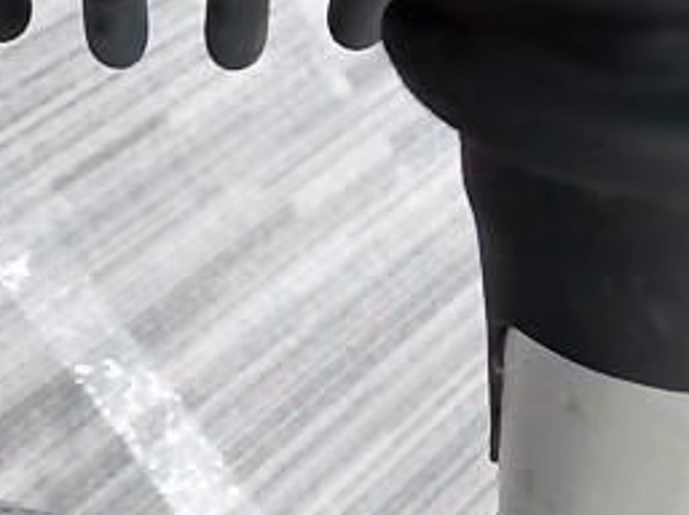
How far apart are the spot at [679, 510] and the spot at [398, 341] in real space, point to point? (Unit: inches) Round it. 24
Does the spot at [679, 510] appear closer to the camera than the spot at [229, 282] in this picture? Yes or no? Yes
depth of the spot at [454, 371]
(Unit: inches) Round it. 28
